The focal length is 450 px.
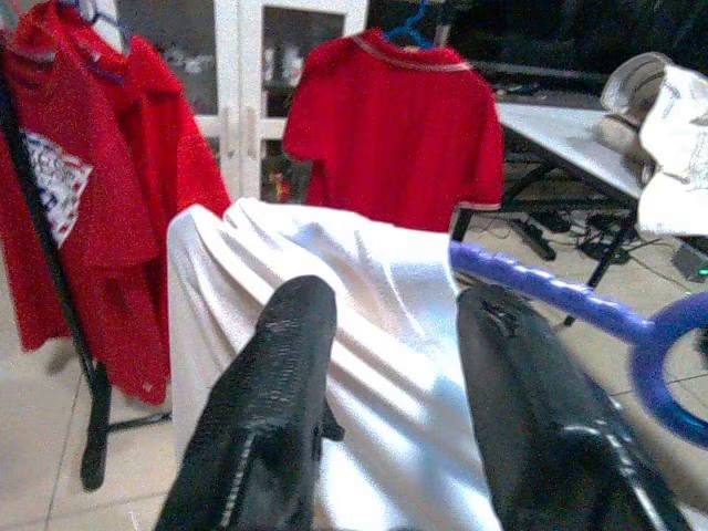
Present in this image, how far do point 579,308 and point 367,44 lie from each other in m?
0.81

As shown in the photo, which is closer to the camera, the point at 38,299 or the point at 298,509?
the point at 298,509

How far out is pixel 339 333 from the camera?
12.7 cm

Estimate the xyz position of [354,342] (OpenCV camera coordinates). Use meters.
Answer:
(-0.001, 0.021, 0.124)

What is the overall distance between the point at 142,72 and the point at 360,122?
0.40 m

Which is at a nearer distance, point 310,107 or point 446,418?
point 446,418

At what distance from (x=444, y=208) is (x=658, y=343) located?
2.708ft

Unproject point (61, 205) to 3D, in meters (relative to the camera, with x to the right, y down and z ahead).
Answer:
(-0.483, -0.101, 0.719)

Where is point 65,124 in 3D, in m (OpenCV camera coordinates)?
(-0.418, -0.205, 0.632)

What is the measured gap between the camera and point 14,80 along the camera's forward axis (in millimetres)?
630

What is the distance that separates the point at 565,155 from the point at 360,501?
77.7cm

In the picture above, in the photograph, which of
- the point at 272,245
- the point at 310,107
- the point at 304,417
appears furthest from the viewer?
the point at 310,107

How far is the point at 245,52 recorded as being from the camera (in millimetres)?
1221

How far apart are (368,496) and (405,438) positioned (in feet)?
0.05

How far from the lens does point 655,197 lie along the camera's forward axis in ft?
2.04

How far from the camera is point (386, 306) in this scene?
0.417 ft

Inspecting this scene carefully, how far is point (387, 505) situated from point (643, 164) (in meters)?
0.84

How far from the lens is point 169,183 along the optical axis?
2.155ft

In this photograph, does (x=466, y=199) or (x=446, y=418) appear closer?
(x=446, y=418)

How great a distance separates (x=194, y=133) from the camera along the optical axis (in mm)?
635

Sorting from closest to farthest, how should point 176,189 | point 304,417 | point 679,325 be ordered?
point 304,417, point 679,325, point 176,189

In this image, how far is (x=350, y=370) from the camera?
119 millimetres

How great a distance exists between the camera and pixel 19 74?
624 mm
